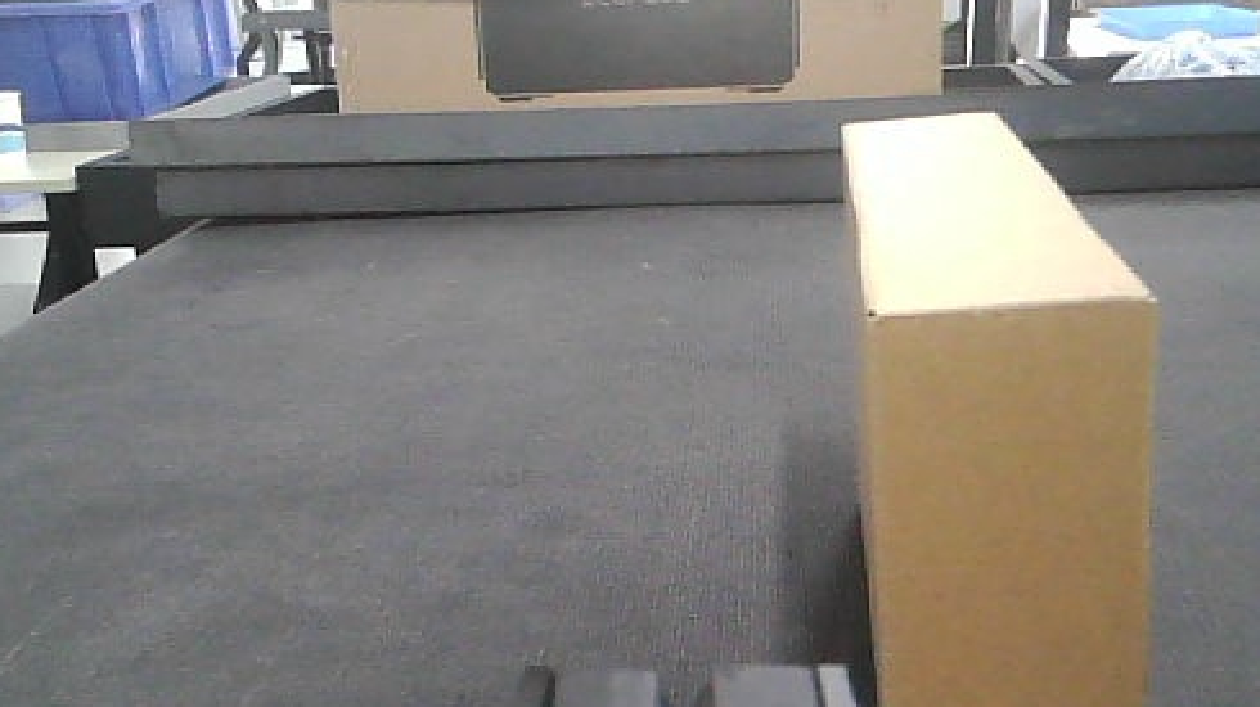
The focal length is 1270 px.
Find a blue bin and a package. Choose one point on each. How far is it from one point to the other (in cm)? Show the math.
Blue bin: at (142, 52), depth ≈ 161.4 cm
Package: at (1006, 327), depth ≈ 23.4 cm
Difference in the image plane ≈ 83.1 cm
Depth difference = 161.4 - 23.4 = 138.0 cm
Straight-line distance = √(difference in the image plane² + depth difference²) = √(83.1² + 138.0²) = 161.1 cm
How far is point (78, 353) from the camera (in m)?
0.741
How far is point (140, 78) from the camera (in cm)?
160.3
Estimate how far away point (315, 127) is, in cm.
97.4
